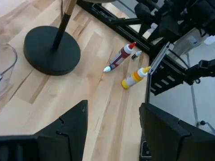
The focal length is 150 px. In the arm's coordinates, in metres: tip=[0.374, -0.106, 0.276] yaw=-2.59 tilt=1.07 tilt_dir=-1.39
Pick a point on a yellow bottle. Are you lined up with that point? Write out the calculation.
Yellow bottle: pixel (133, 78)
Going straight down, the gripper lands at: (36, 153)
Gap right in the picture ≈ 0.220 m
Gap up in the picture ≈ 0.222 m
Picture right, in the arm's axes = (cos(yaw), sin(yaw)) = (cos(-2.59), sin(-2.59)) = (-0.852, -0.524)
Picture up, in the arm's axes = (-sin(yaw), cos(yaw)) = (0.524, -0.852)
Move = gap right × picture right + gap up × picture up = 0.220 × (-0.852, -0.524) + 0.222 × (0.524, -0.852) = (-0.071, -0.304) m
New position = tip + move = (0.374, -0.106) + (-0.071, -0.304) = (0.303, -0.410) m
Length of the move = √((-0.071)² + (-0.304)²) = 0.312 m
Lined up (within 0.02 m)? 0.312 ≥ 0.02, so no
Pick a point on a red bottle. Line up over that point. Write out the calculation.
Red bottle: pixel (121, 55)
Going straight down, the gripper lands at: (36, 153)
Gap right in the picture ≈ 0.170 m
Gap up in the picture ≈ 0.290 m
Picture right, in the arm's axes = (cos(yaw), sin(yaw)) = (cos(-2.59), sin(-2.59)) = (-0.852, -0.524)
Picture up, in the arm's axes = (-sin(yaw), cos(yaw)) = (0.524, -0.852)
Move = gap right × picture right + gap up × picture up = 0.170 × (-0.852, -0.524) + 0.290 × (0.524, -0.852) = (0.007, -0.336) m
New position = tip + move = (0.374, -0.106) + (0.007, -0.336) = (0.381, -0.442) m
Length of the move = √(0.007² + (-0.336)²) = 0.336 m
Lined up already (within 0.02 m)? 0.336 ≥ 0.02, so no
